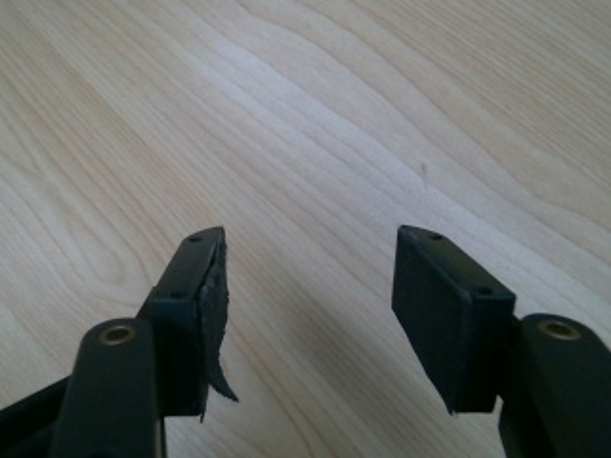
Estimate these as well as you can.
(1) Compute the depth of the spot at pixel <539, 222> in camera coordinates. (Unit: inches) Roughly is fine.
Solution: Its depth is about 6 inches.
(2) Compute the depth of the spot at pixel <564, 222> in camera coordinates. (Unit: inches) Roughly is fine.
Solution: Its depth is about 6 inches.
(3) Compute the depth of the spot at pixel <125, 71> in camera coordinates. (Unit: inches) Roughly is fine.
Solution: Its depth is about 6 inches.
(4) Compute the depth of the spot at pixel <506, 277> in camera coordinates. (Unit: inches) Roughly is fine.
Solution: Its depth is about 6 inches.
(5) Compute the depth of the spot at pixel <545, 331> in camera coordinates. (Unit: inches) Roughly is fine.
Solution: Its depth is about 3 inches.
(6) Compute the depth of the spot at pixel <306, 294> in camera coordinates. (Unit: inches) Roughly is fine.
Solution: Its depth is about 6 inches.
